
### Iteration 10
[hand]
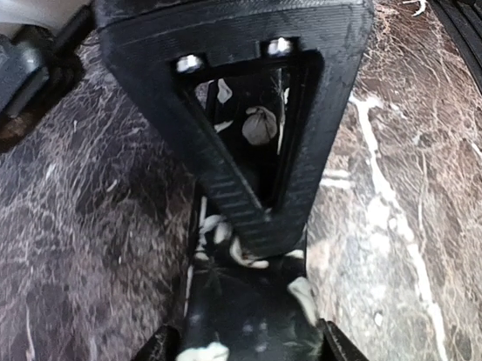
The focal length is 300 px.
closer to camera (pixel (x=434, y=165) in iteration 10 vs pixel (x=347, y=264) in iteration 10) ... pixel (x=347, y=264) in iteration 10

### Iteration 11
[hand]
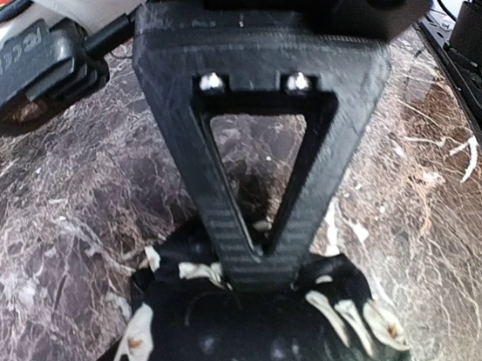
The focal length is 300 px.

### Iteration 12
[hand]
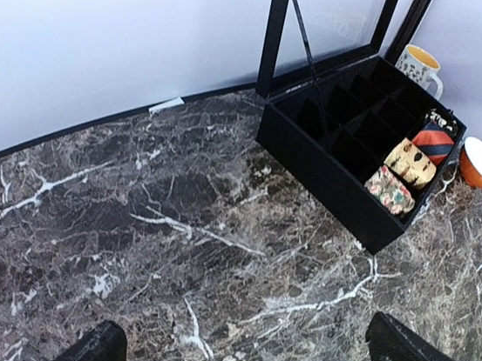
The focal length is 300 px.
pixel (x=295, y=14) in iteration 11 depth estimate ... 0.061 m
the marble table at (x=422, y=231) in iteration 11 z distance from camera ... 0.128 m
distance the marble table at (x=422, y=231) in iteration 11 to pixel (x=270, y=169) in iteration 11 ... 0.085 m
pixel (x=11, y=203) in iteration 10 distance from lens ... 0.124 m
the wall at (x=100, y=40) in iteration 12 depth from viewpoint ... 0.338 m
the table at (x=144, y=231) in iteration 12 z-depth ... 0.341 m
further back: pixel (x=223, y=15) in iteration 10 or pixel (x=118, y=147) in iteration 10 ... pixel (x=118, y=147) in iteration 10
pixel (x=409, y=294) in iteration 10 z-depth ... 0.101 m
